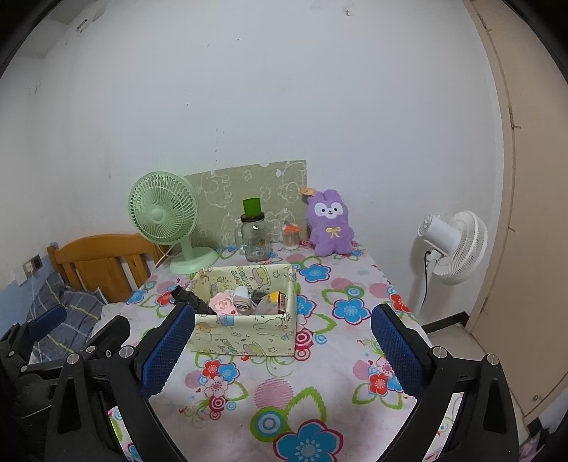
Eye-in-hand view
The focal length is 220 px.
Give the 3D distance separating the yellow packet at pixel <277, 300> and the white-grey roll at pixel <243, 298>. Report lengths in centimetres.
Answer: Around 6.5 cm, point to point.
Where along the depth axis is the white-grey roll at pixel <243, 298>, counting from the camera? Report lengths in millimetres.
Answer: The white-grey roll at pixel <243, 298> sits about 380 mm away.
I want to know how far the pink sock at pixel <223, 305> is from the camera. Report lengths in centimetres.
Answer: Depth: 38.2 cm.
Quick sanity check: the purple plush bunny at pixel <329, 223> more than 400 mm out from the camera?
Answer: yes
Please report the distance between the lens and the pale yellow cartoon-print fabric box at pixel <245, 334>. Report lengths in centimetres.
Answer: 31.2 cm.
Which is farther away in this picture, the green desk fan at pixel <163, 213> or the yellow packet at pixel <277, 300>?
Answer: I think the green desk fan.
